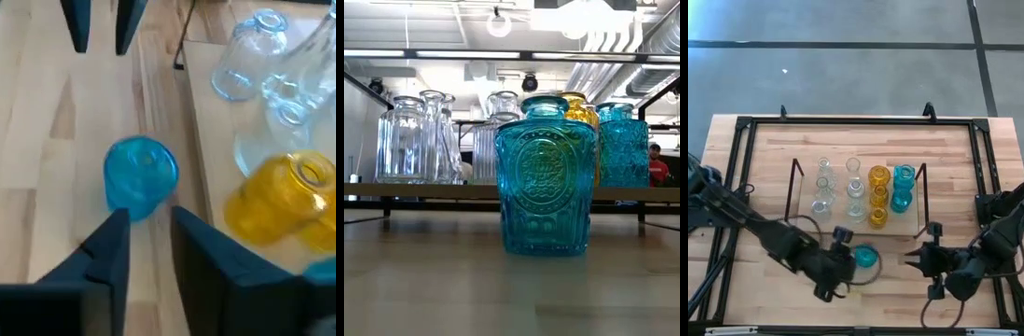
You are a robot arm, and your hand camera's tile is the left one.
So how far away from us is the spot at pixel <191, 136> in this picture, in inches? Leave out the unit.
16.4
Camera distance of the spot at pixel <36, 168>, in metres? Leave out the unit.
0.339
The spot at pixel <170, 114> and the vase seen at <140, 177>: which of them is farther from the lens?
spot at pixel <170, 114>
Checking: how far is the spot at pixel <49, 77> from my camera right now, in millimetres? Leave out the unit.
411
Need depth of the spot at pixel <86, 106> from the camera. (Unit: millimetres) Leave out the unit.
400
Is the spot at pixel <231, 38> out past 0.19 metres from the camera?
yes
